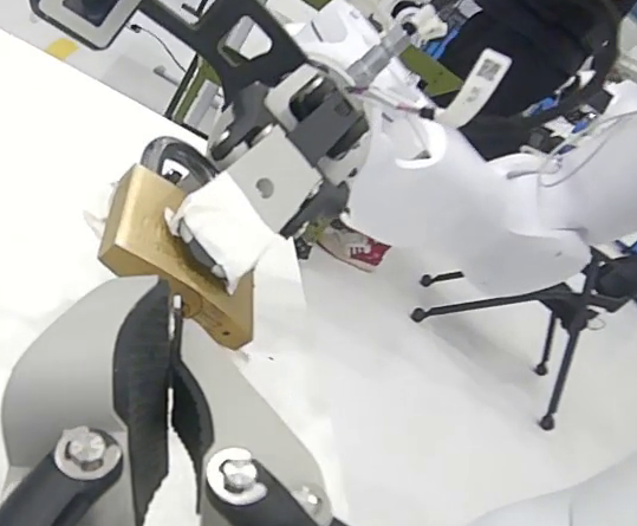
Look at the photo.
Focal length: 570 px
<question>By how much does the camera's distance to the spot at pixel (57, 130) exceed its distance to the brass padlock at (147, 231)?</question>
<answer>15.2 inches</answer>
<question>Say the depth of the spot at pixel (619, 355).</question>
<answer>161.9 inches</answer>
<question>How far is the spot at pixel (491, 315) from where the picture was taken?</question>
<answer>125.5 inches</answer>
<question>Tell me the distance from the viewpoint to the spot at pixel (59, 351).</question>
<answer>3.6 inches</answer>
<question>ok so the spot at pixel (261, 355) and the spot at pixel (39, 384), which one is further away from the camera in this shot</question>
<answer>The spot at pixel (261, 355)</answer>
<question>camera to the spot at pixel (343, 268) distance pls</question>
<answer>98.0 inches</answer>
<question>Distance between the brass padlock at (147, 231) and the spot at pixel (59, 351) please</question>
<answer>1.7 inches</answer>
